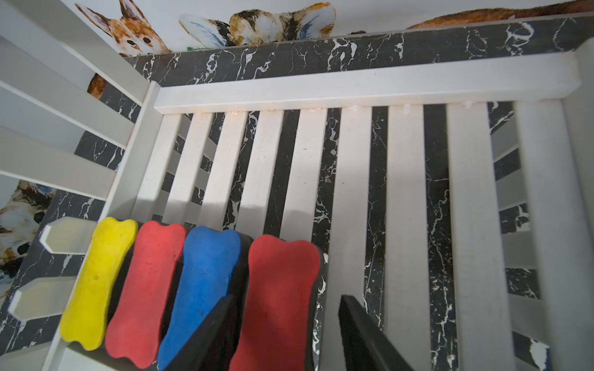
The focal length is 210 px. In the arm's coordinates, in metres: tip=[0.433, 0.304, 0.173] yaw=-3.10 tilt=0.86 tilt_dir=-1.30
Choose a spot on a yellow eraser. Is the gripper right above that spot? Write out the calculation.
Yellow eraser: at (83, 322)
Going straight down, the gripper lands at: (289, 306)
Gap right in the image ~ -0.129 m
Gap up in the image ~ -0.014 m
Image right, in the arm's axes = (cos(yaw), sin(yaw)) = (cos(-3.10), sin(-3.10)) = (-0.999, -0.042)
Image up, in the arm's axes = (-sin(yaw), cos(yaw)) = (0.042, -0.999)
Move = gap right * image right + gap up * image up = -0.129 * (-0.999, -0.042) + (-0.014) * (0.042, -0.999) = (0.128, 0.019) m
Goal = tip + move = (0.433, 0.304) + (0.128, 0.019) = (0.561, 0.323) m
Distance to move = sqrt(0.128**2 + 0.019**2) = 0.129 m
Lined up (within 0.02 m)? 0.129 >= 0.02, so no
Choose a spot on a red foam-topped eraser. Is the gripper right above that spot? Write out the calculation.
Red foam-topped eraser: at (133, 335)
Going straight down, the gripper lands at: (289, 306)
Gap right in the image ~ -0.090 m
Gap up in the image ~ -0.017 m
Image right, in the arm's axes = (cos(yaw), sin(yaw)) = (cos(-3.10), sin(-3.10)) = (-0.999, -0.042)
Image up, in the arm's axes = (-sin(yaw), cos(yaw)) = (0.042, -0.999)
Move = gap right * image right + gap up * image up = -0.090 * (-0.999, -0.042) + (-0.017) * (0.042, -0.999) = (0.089, 0.021) m
Goal = tip + move = (0.433, 0.304) + (0.089, 0.021) = (0.522, 0.325) m
Distance to move = sqrt(0.089**2 + 0.021**2) = 0.091 m
Lined up (within 0.02 m)? 0.091 >= 0.02, so no
